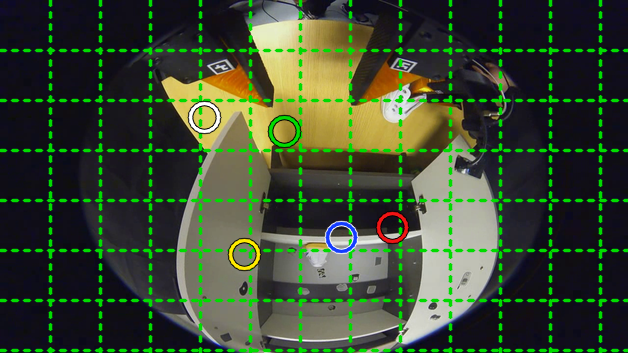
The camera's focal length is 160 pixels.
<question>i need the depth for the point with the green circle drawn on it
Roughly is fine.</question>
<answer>about 46 cm</answer>
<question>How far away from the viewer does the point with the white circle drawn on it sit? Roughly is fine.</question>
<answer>about 39 cm</answer>
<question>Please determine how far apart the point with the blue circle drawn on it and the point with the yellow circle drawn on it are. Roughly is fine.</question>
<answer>about 23 cm</answer>
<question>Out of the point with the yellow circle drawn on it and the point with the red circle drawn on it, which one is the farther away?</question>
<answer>the point with the red circle drawn on it</answer>
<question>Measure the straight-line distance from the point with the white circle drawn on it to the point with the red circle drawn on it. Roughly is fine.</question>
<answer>about 85 cm</answer>
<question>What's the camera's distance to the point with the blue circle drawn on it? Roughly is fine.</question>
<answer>about 36 cm</answer>
